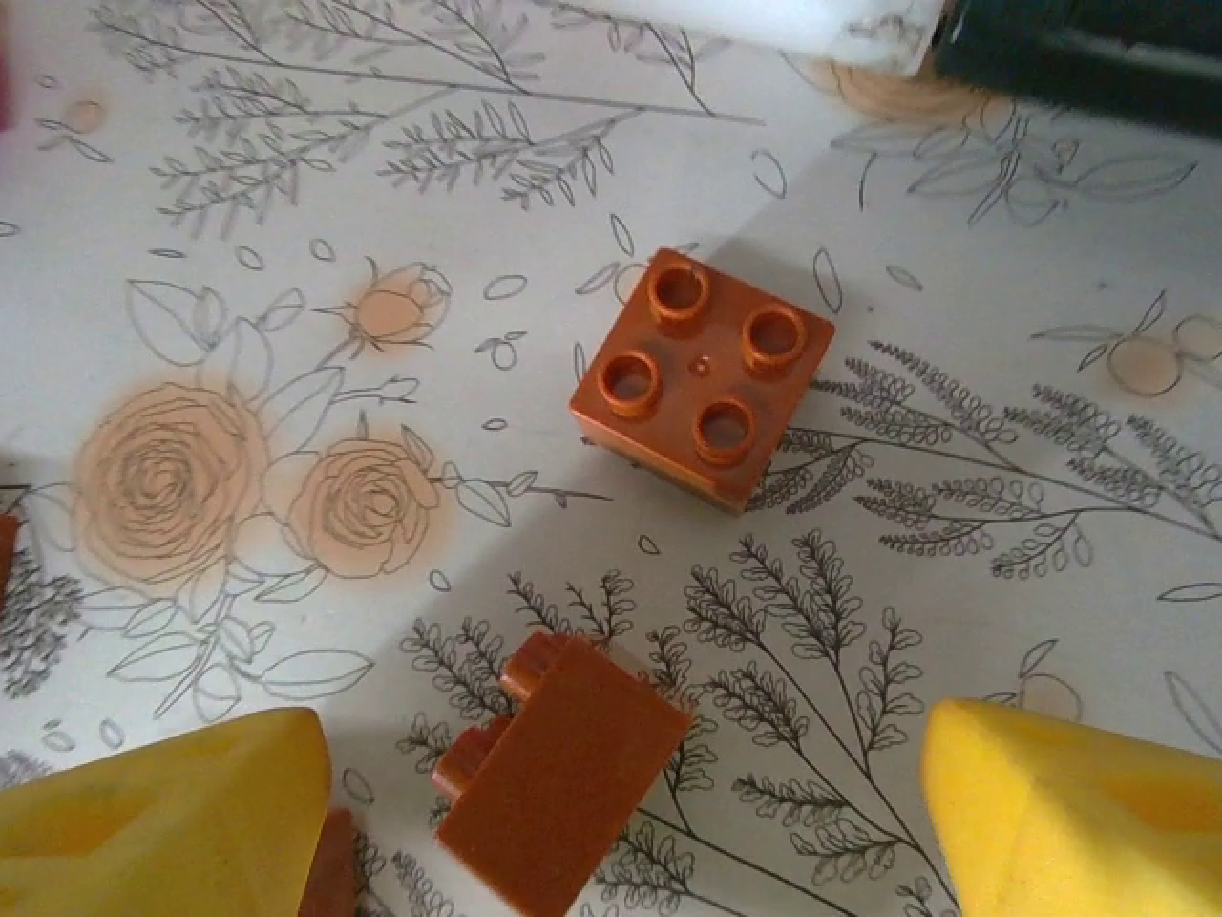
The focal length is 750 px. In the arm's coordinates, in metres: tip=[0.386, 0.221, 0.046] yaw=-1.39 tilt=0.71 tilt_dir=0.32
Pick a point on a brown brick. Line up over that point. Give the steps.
Brown brick: pixel (558, 774)
Going straight down, the gripper lands at: (626, 741)
Offset right in the picture ≈ -0.009 m
Offset up in the picture ≈ -0.004 m
Picture right, in the arm's axes = (cos(yaw), sin(yaw)) = (cos(-1.39), sin(-1.39)) = (0.180, -0.984)
Picture up, in the arm's axes = (-sin(yaw), cos(yaw)) = (0.984, 0.180)
Move = offset right · picture right + offset up · picture up = -0.009 · (0.180, -0.984) + (-0.004) · (0.984, 0.180) = (-0.006, 0.008) m
Goal = tip + move = (0.386, 0.221) + (-0.006, 0.008) = (0.380, 0.229) m
Distance to move = √((-0.006)² + 0.008²) = 0.010 m
Already lined up (within 0.02 m)? 0.010 < 0.02, so yes
